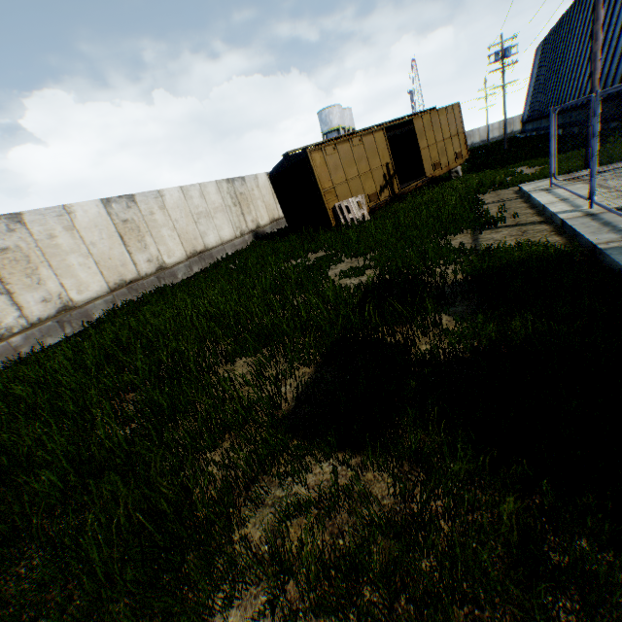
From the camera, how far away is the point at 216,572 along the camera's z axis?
2051 mm

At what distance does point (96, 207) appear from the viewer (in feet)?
34.2

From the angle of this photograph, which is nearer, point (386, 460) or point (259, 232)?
point (386, 460)

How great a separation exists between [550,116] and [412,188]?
7968 mm

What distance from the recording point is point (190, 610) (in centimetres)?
194

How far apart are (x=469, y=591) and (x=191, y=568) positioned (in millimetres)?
1822

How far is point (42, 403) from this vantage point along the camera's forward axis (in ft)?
15.9

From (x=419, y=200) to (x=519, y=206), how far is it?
5.12m

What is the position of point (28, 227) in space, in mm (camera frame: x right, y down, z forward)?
(-7950, -2340, 8758)

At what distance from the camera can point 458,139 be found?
62.8 ft

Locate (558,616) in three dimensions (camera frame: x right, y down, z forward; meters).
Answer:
(1.20, 1.48, 1.51)

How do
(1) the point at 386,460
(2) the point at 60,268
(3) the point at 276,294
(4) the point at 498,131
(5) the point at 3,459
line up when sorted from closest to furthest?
1. (1) the point at 386,460
2. (5) the point at 3,459
3. (3) the point at 276,294
4. (2) the point at 60,268
5. (4) the point at 498,131

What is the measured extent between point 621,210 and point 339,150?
33.6 feet

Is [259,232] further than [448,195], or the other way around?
[259,232]

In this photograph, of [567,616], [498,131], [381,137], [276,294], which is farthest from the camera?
[498,131]

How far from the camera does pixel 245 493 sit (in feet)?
8.94

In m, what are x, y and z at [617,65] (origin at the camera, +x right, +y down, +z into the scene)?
(19.61, -15.69, 19.89)

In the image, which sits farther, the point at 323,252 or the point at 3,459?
the point at 323,252

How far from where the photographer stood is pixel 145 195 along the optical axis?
12.0 meters

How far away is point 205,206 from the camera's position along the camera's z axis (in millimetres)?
14750

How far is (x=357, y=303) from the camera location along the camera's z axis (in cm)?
578

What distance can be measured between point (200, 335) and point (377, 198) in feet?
39.7

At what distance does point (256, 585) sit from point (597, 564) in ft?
6.49
